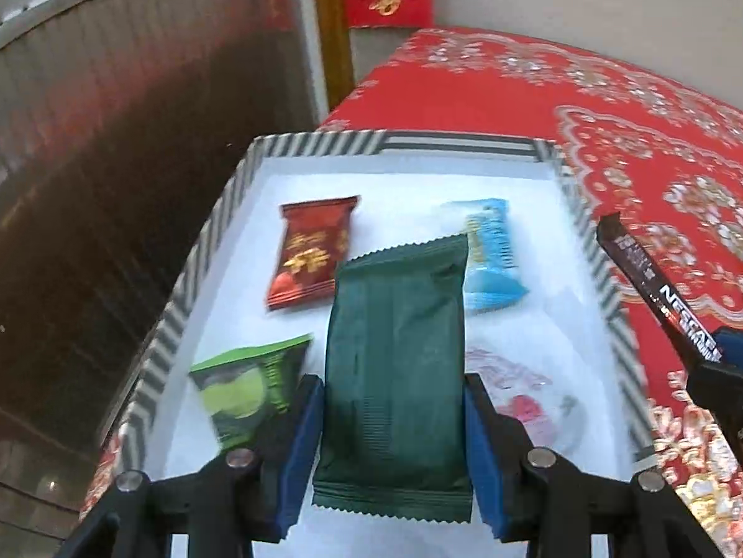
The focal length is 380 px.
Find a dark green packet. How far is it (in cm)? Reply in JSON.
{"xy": [392, 437], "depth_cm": 10.9}
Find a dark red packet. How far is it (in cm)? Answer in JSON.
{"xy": [316, 241], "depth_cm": 20.3}
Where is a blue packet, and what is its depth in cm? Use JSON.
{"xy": [492, 285], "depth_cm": 18.8}
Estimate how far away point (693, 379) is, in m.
0.10
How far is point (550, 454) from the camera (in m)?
0.08
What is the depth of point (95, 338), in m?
0.34
